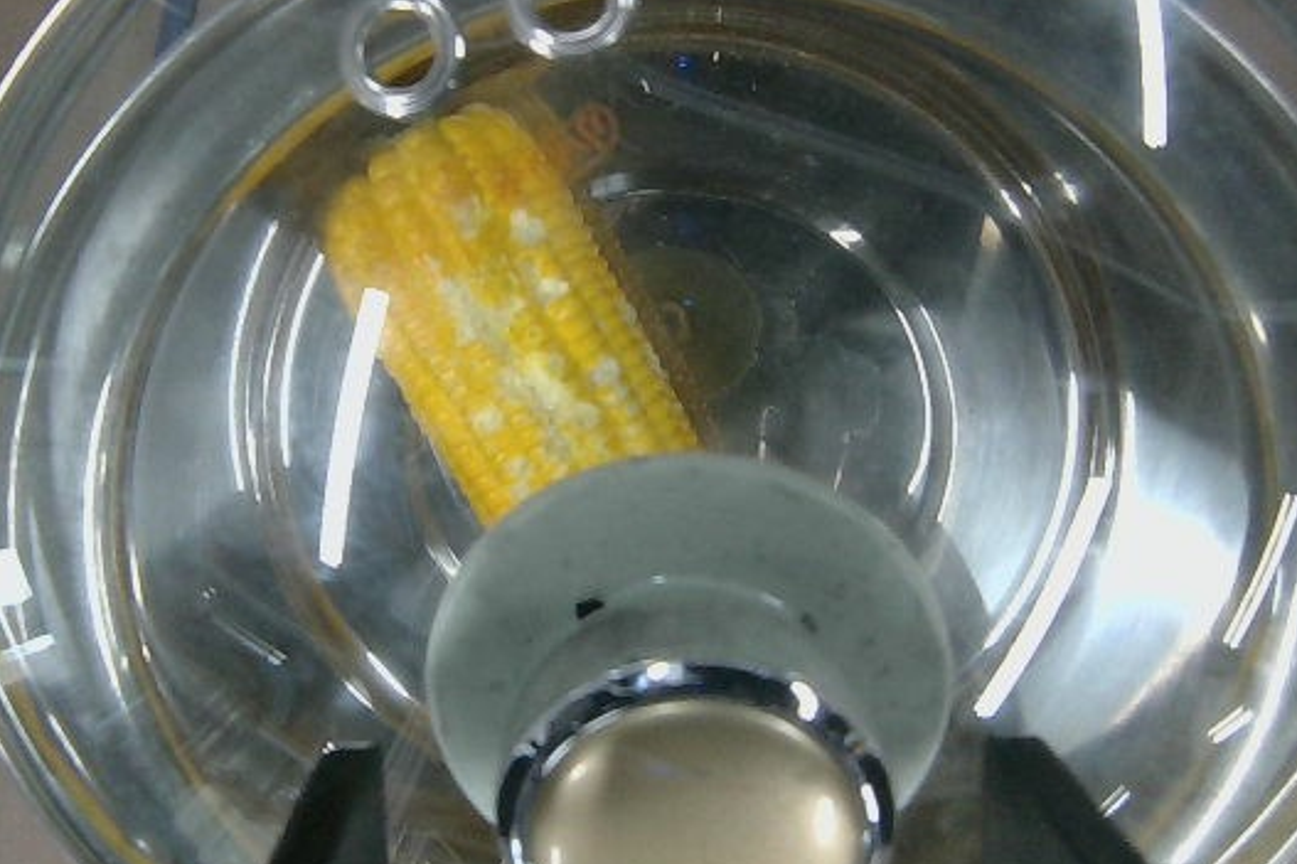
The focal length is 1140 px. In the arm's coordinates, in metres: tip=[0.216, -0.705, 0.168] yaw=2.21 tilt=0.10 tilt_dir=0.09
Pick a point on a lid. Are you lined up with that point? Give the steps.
Lid: at (879, 139)
Going straight down, the gripper lands at: (677, 779)
Gap right in the image ≈ 0.047 m
Gap up in the image ≈ 0.086 m
Image right, in the arm's axes = (cos(yaw), sin(yaw)) = (cos(2.21), sin(2.21)) = (-0.597, 0.803)
Image up, in the arm's axes = (-sin(yaw), cos(yaw)) = (-0.803, -0.597)
Move = gap right * image right + gap up * image up = 0.047 * (-0.597, 0.803) + 0.086 * (-0.803, -0.597) = (-0.097, -0.014) m
Goal = tip + move = (0.216, -0.705) + (-0.097, -0.014) = (0.119, -0.719) m
Length of the move = sqrt((-0.097)^2 + (-0.014)^2) = 0.098 m
Lined up (within 0.02 m)? 0.098 >= 0.02, so no
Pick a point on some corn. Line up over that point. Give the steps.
Corn: at (520, 355)
Going straight down, the gripper lands at: (677, 779)
Gap right in the image ≈ -0.028 m
Gap up in the image ≈ 0.048 m
Image right, in the arm's axes = (cos(yaw), sin(yaw)) = (cos(2.21), sin(2.21)) = (-0.597, 0.803)
Image up, in the arm's axes = (-sin(yaw), cos(yaw)) = (-0.803, -0.597)
Move = gap right * image right + gap up * image up = -0.028 * (-0.597, 0.803) + 0.048 * (-0.803, -0.597) = (-0.022, -0.051) m
Goal = tip + move = (0.216, -0.705) + (-0.022, -0.051) = (0.194, -0.756) m
Length of the move = sqrt((-0.022)^2 + (-0.051)^2) = 0.056 m
Lined up before the move (within 0.02 m)? 0.056 >= 0.02, so no
